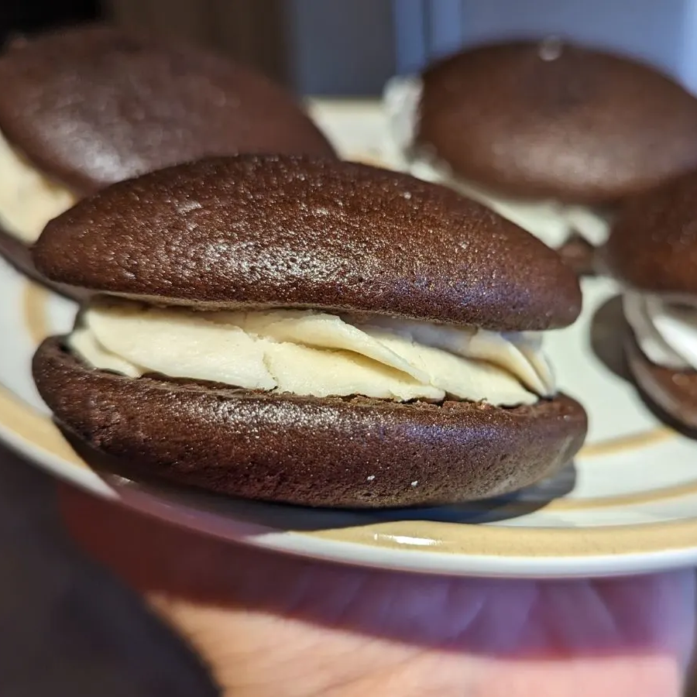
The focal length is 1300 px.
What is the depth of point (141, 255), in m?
0.178
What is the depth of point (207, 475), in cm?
17.8
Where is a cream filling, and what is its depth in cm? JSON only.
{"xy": [314, 352], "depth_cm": 18.5}
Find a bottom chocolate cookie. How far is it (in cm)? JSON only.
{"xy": [307, 438], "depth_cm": 17.6}
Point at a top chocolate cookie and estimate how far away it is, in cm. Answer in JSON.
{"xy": [309, 245], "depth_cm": 17.8}
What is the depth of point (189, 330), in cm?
18.6
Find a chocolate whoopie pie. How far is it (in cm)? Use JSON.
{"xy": [307, 334], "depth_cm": 18.3}
